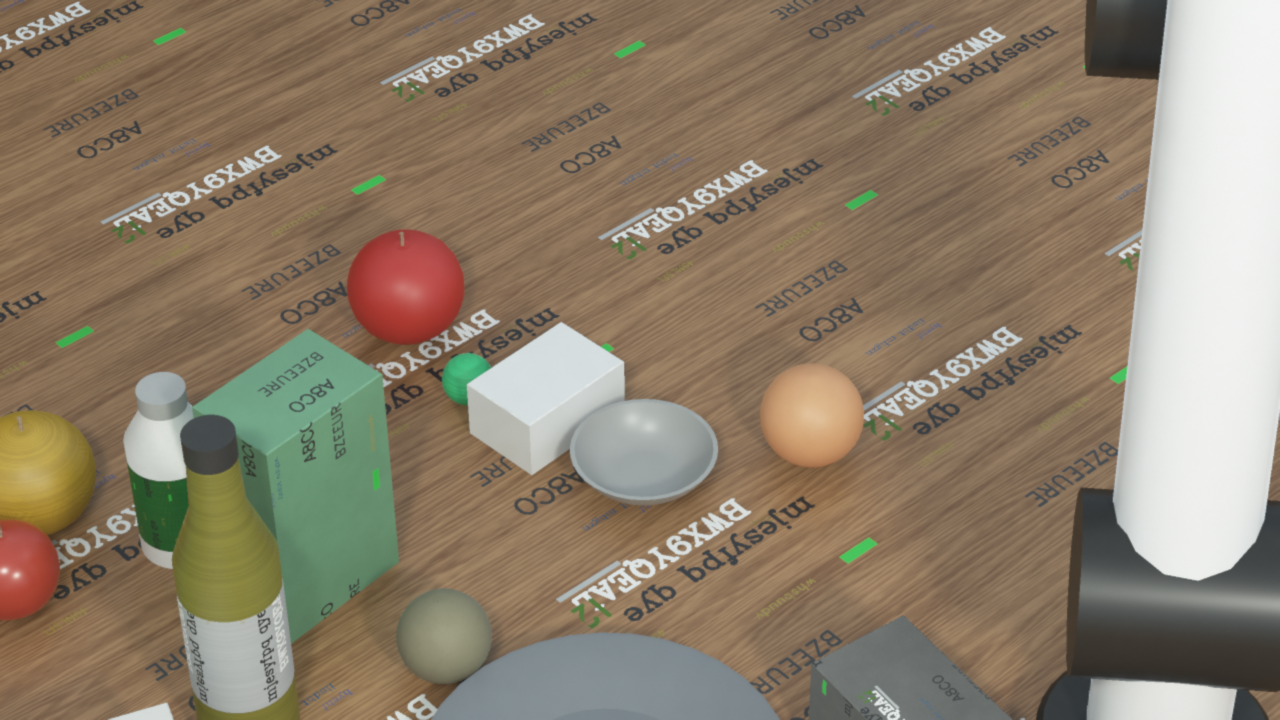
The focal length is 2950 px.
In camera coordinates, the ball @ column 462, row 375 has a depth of 6 feet.
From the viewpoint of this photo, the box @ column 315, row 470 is 6 feet away.
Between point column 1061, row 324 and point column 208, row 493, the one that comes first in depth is point column 208, row 493.
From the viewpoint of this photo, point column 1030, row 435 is 6 feet away.
